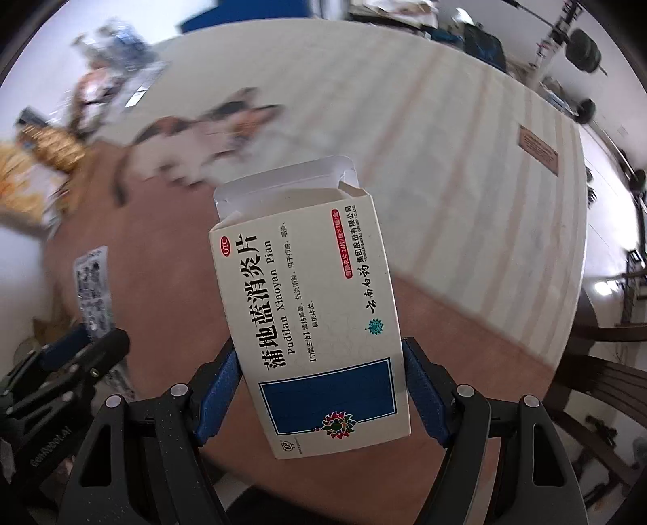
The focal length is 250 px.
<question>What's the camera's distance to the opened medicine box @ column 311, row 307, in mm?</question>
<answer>98 millimetres</answer>
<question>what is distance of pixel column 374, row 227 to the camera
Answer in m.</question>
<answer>0.097 metres</answer>
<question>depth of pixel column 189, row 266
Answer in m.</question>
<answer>0.238 metres</answer>
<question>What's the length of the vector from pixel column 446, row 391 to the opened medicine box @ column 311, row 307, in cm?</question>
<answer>6.1 centimetres</answer>
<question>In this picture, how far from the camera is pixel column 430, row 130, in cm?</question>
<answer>22.3 centimetres</answer>
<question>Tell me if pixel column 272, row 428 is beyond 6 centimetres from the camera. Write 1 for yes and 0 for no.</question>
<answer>1</answer>
